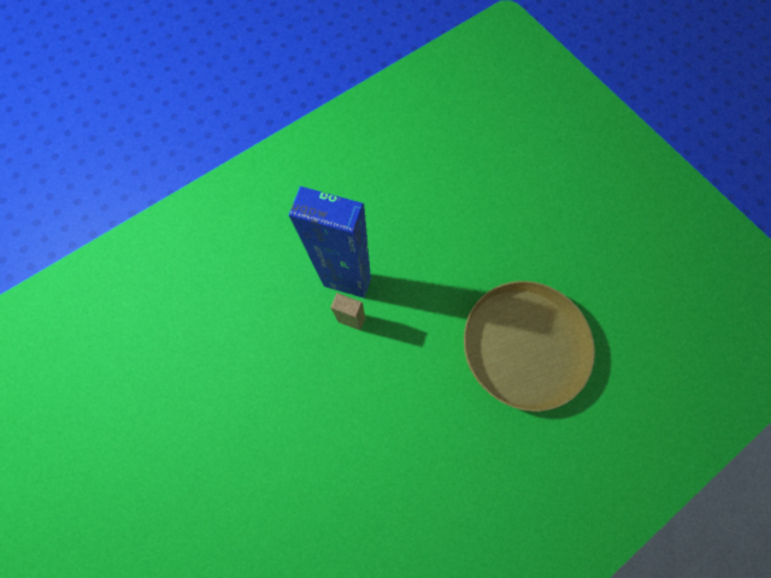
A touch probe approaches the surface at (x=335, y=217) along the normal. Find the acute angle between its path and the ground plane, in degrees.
90°
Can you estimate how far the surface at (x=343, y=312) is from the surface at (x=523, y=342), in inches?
5.8 inches
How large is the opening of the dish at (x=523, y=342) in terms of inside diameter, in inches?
3.8 inches
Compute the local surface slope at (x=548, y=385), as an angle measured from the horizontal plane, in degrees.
0°
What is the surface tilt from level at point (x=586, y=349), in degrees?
77°
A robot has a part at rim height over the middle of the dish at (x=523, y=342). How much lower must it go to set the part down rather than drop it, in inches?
0.6 inches
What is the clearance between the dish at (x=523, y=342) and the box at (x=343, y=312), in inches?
3.0 inches
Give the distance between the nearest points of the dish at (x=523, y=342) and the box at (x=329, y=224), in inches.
3.2 inches
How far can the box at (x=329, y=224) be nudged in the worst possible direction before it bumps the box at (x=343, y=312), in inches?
0.5 inches
